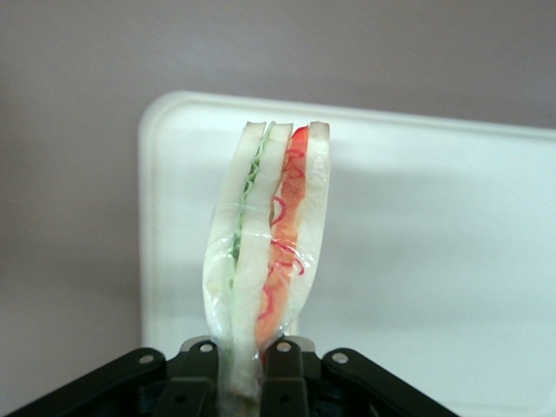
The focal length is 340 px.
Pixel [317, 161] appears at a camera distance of 13.5 centimeters.
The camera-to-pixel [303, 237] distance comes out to 12.5 centimeters.
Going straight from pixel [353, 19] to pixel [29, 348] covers 37.7 centimeters.
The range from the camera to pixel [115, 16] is 22.8 centimeters.
